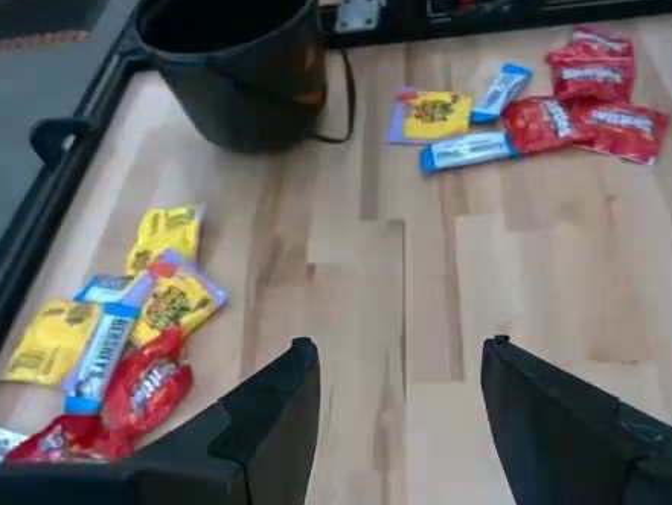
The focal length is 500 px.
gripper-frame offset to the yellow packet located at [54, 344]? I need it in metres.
Left 0.271 metres, down 0.144 metres, forward 0.275 metres.

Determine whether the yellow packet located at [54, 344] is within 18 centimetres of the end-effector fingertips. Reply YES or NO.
NO.

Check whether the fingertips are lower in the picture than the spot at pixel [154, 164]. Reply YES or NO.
YES.

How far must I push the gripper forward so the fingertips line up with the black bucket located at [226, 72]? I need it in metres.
Approximately 0.351 metres.

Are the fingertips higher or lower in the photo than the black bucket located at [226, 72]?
Lower.

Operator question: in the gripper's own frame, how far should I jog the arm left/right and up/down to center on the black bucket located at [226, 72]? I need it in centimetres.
Left 12.3 centimetres, up 7.3 centimetres.

